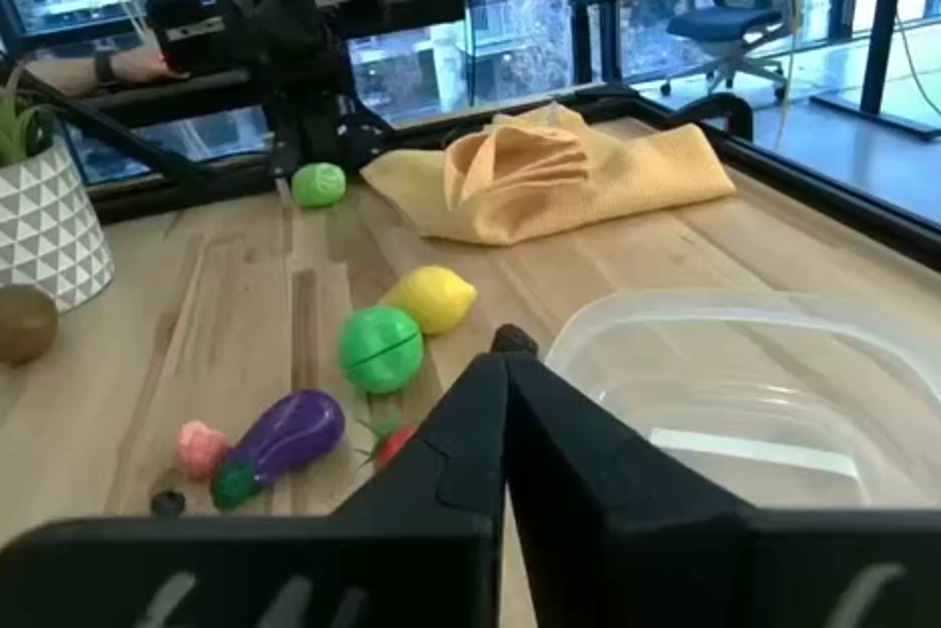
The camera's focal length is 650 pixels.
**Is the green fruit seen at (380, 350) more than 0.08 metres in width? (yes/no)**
No

